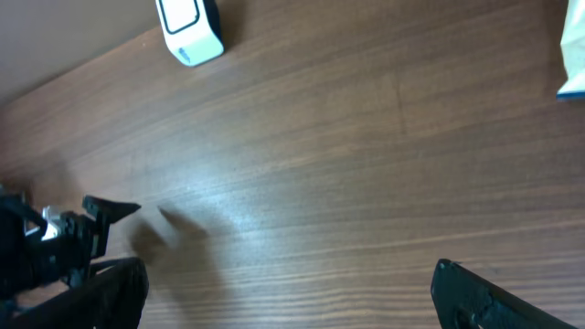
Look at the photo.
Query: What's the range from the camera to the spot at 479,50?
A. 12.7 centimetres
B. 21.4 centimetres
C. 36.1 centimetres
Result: C
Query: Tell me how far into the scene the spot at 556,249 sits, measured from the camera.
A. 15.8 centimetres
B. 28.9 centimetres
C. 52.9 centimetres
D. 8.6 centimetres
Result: B
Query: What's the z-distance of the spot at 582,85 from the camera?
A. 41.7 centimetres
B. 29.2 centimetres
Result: B
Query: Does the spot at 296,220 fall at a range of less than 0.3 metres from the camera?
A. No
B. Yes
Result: A
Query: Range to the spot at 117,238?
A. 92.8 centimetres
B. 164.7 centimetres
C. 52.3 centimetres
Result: C
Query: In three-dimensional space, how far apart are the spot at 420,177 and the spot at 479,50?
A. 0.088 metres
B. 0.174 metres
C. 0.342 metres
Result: B
